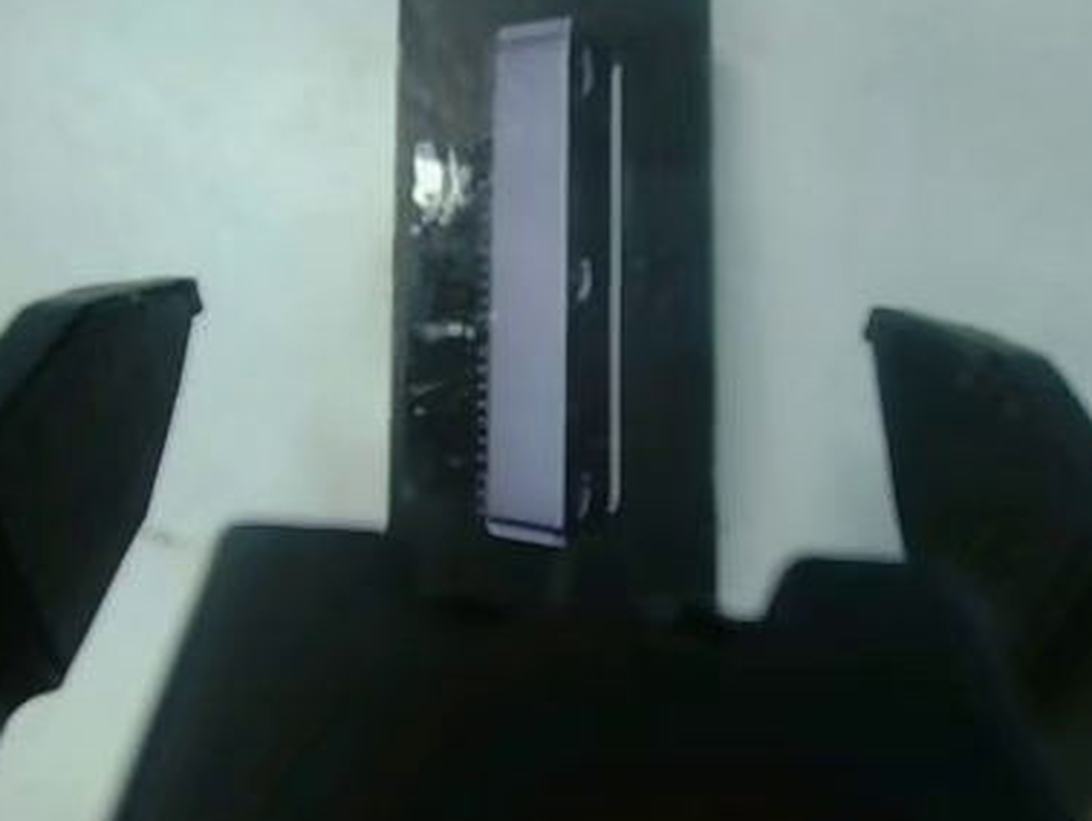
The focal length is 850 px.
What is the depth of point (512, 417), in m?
0.145
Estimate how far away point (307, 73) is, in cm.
17.4
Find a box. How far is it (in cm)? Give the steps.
Position in the image: (553, 463)
Edge pixels: (397, 286), (709, 286)
Size in the image = 709 - 397 = 312 px
Physical size ~ 5.4 cm
Distance = focal length * physical size / size in the image = 850 * 5.4 / 312 = 14.7 cm
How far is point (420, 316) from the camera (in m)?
0.147
